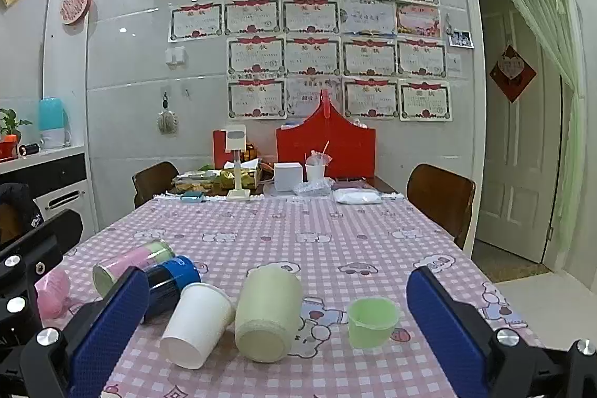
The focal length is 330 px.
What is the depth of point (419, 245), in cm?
61.9
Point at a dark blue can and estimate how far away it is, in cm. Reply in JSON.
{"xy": [168, 282], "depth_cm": 40.5}
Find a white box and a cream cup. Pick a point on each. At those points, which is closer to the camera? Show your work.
White box: at (287, 177), depth ≈ 113.0 cm
Cream cup: at (269, 316), depth ≈ 31.4 cm
Compare the depths: 31.4 < 113.0
Closer to the camera: cream cup
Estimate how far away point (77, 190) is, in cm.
150.9
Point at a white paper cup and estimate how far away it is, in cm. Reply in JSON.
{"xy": [196, 325], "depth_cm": 31.7}
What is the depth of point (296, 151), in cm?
132.8
